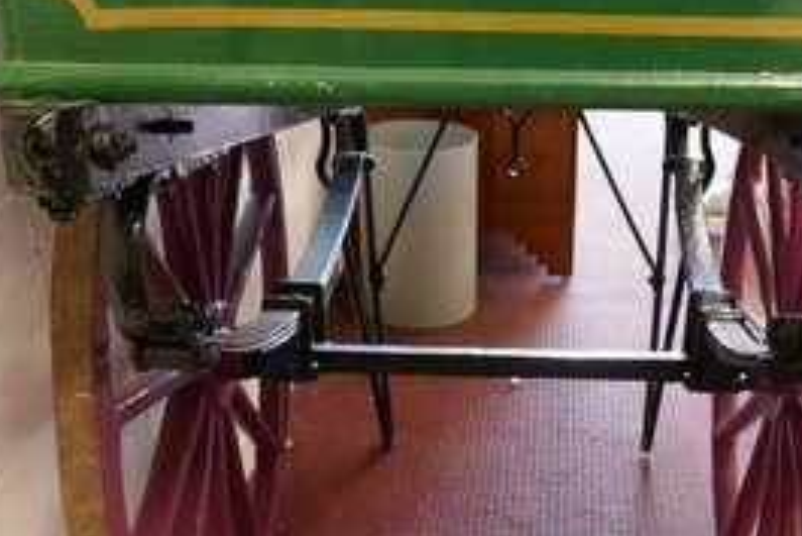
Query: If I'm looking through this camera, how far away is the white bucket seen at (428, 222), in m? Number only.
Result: 2.370
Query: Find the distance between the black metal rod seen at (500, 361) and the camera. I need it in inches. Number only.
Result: 58.0
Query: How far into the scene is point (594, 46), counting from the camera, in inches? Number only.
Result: 33.2
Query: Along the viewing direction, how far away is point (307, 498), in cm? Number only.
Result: 192.4
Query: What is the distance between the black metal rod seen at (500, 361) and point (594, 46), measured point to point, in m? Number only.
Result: 0.658
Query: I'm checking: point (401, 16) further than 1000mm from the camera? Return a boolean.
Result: False
